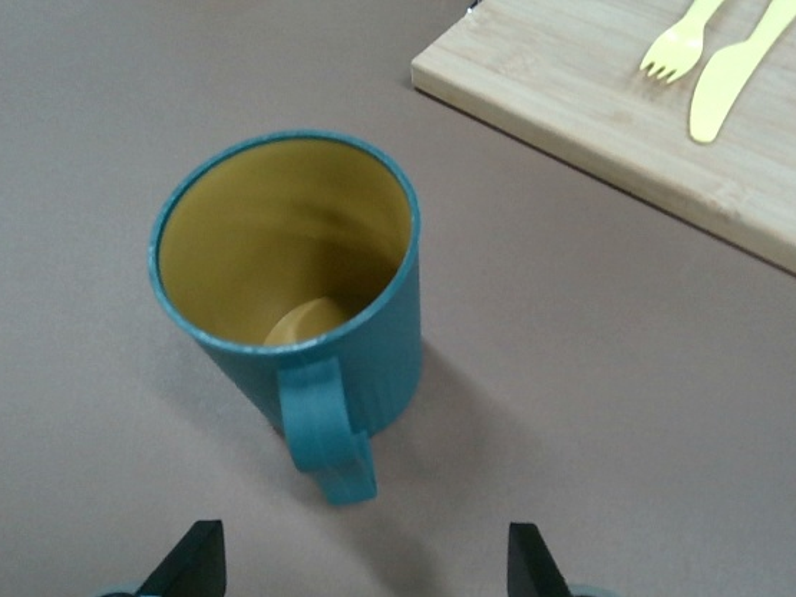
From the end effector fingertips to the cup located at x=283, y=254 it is thirteen centimetres.
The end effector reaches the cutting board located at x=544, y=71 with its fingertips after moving nine centimetres to the right, twenty-one centimetres up and sixteen centimetres forward.
